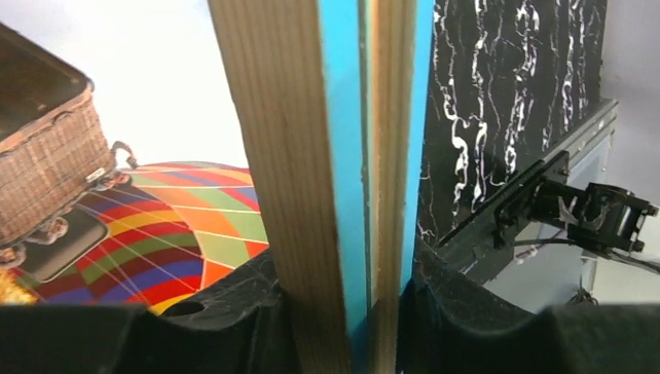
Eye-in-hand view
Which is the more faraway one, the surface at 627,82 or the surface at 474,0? It's the surface at 627,82.
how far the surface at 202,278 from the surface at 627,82 Just about 76.3 centimeters.
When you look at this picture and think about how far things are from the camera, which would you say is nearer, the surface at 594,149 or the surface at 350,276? I'd say the surface at 350,276.
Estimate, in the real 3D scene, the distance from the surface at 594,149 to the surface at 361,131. Straight line: 82.6 centimeters.
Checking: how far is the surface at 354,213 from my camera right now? It's 7.4 centimeters away.
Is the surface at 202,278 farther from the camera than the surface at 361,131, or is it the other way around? The surface at 202,278.
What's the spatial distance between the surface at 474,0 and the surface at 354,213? ~41.1 centimeters
